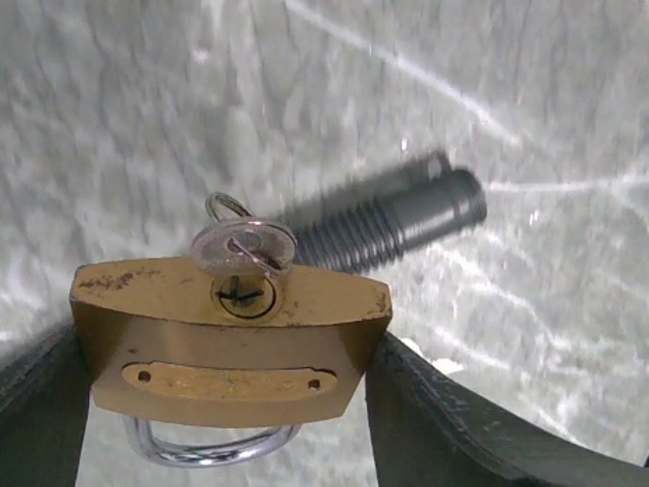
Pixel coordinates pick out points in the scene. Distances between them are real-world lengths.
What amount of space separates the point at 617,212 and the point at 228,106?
159 mm

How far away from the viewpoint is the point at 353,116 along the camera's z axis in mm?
222

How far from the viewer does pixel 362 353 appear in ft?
0.428

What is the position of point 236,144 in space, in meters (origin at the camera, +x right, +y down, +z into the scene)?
(-0.032, -0.036, 0.219)

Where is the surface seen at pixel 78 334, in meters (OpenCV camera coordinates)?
(-0.052, 0.019, 0.123)

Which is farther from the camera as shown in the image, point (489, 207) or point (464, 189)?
point (489, 207)

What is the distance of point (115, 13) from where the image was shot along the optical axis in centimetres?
19.8

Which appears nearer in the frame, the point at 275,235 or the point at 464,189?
the point at 275,235

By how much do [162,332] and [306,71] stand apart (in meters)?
0.126

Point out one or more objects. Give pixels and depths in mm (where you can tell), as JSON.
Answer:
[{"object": "brass padlock", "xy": [230, 350], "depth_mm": 124}, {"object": "silver key", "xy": [240, 249], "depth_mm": 122}, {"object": "steel shackle", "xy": [210, 448]}]

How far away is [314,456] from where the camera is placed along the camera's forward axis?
0.271m

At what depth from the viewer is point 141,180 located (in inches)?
8.56

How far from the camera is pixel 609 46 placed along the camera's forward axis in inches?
9.02

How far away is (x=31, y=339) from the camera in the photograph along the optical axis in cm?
23.1

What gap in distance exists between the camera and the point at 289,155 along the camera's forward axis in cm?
22.3

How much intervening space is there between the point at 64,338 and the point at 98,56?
11.8 centimetres

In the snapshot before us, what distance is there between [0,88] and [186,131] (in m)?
0.066

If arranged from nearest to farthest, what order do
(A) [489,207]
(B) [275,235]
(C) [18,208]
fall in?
(B) [275,235], (C) [18,208], (A) [489,207]
